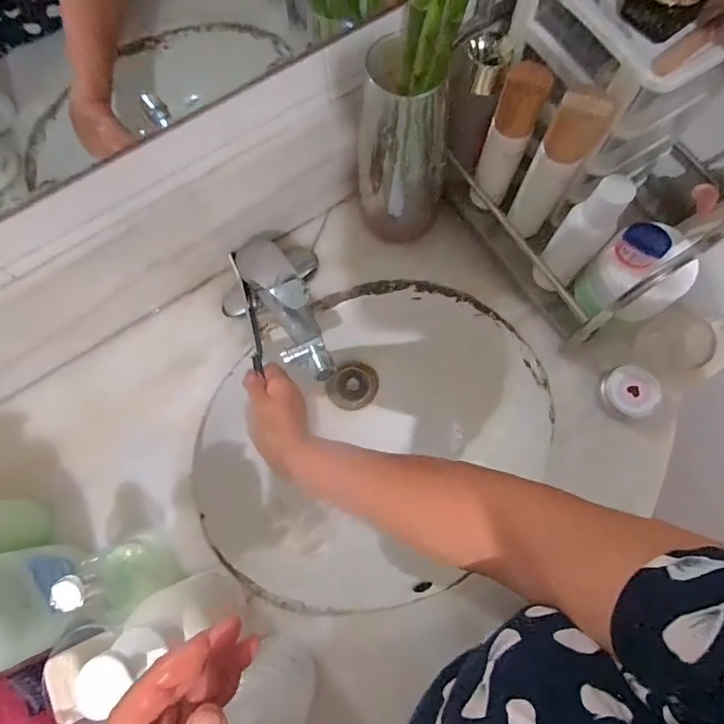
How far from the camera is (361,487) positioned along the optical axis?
1.260ft

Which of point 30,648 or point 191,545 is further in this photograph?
point 191,545

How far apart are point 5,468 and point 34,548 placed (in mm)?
142

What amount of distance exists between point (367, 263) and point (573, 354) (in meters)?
0.259

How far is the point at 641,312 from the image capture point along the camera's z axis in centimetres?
43.4

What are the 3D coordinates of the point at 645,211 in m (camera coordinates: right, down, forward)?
(0.356, -0.189, 0.584)

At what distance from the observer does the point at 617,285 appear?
16.21 inches

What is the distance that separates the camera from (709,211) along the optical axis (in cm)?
46.0

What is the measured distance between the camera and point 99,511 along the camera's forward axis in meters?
0.507

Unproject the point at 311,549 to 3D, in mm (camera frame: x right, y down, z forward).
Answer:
(-63, 234, 578)

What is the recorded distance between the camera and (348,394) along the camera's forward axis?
69.6cm

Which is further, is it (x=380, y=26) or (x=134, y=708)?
(x=380, y=26)

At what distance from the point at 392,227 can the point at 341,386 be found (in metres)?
0.254

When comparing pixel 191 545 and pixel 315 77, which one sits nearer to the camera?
pixel 315 77

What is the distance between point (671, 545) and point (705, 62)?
33.5 centimetres

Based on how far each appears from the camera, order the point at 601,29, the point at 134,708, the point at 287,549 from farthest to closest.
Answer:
the point at 287,549 → the point at 601,29 → the point at 134,708

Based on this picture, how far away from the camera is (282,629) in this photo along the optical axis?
18.52 inches

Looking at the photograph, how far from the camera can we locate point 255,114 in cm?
41.2

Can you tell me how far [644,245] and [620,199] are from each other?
0.044 metres

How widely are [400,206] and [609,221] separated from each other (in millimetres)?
219

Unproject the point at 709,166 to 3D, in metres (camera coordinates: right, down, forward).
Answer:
(0.369, -0.207, 0.494)

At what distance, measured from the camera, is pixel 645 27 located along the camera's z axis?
0.352m

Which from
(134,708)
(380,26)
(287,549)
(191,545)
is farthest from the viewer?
(287,549)
